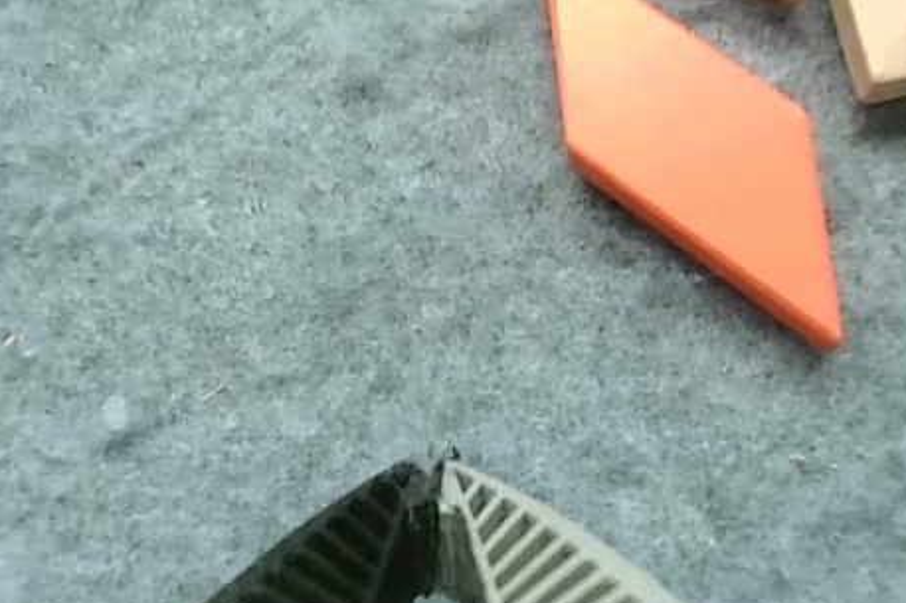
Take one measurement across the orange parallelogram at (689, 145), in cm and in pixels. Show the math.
Actual span ~ 2.6 cm
Endpoints: (637, 218), (745, 69)
Apparent span = sqrt((745 - 637)**2 + (218 - 69)**2) = 184 px
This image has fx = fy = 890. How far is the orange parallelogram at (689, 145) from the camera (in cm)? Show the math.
Distance = focal length * actual span / apparent span = 890 * 2.6 / 184 = 12.6 cm
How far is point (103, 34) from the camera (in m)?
0.159
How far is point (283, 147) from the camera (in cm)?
15.1
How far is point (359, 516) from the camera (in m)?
0.117
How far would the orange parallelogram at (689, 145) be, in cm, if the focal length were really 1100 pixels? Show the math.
Distance = focal length * actual span / apparent span = 1100 * 2.6 / 184 = 15.5 cm
